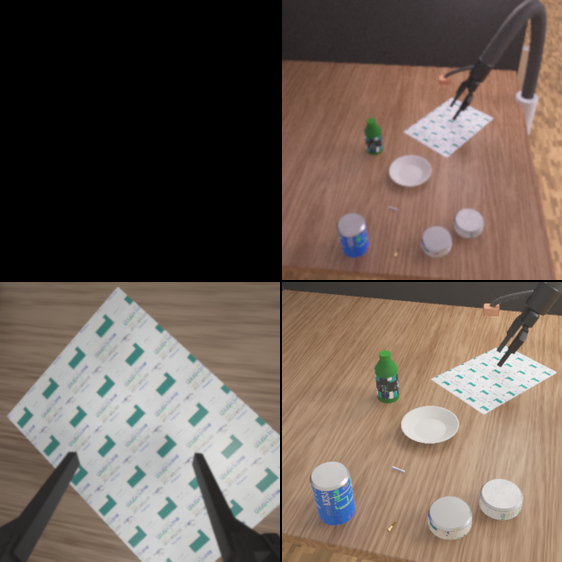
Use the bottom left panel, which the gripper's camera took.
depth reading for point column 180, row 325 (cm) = 16.6
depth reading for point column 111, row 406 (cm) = 18.2
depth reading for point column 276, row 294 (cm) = 14.7
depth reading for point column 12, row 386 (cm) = 20.7
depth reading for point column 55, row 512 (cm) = 19.8
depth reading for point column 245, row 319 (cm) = 15.3
